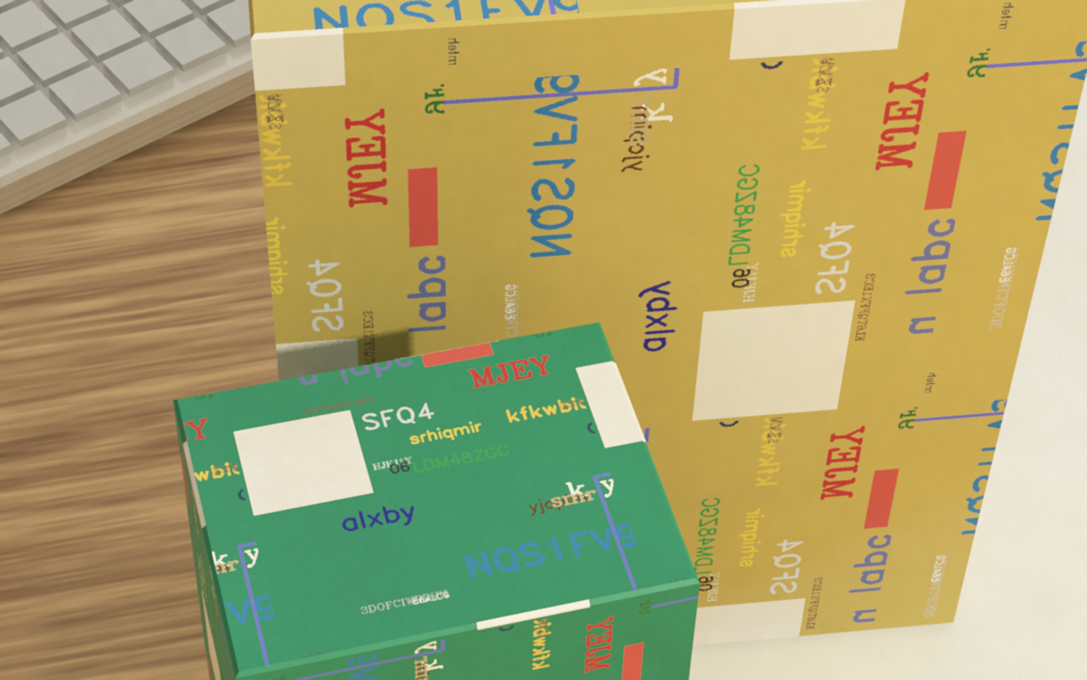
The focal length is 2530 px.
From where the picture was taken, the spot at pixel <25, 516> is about 0.681 m away.
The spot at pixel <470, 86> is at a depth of 0.502 m.
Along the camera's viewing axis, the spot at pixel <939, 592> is 0.651 m out.
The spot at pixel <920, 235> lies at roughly 0.551 m from the camera.
